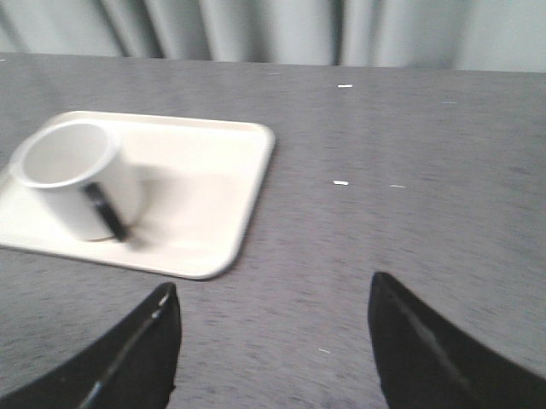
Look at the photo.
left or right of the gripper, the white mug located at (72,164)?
Left
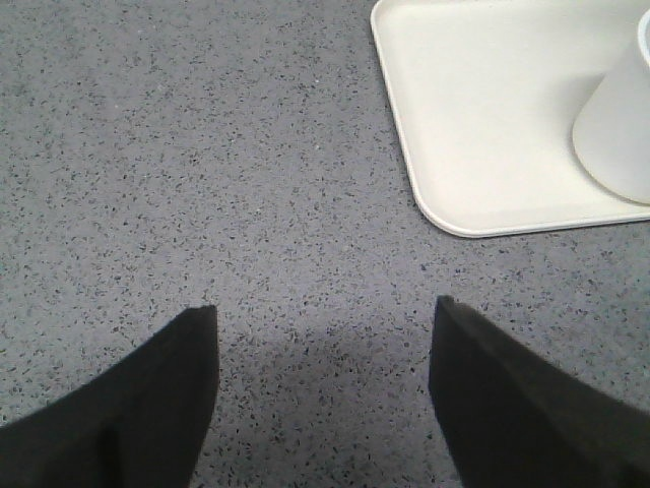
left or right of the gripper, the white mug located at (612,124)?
Right
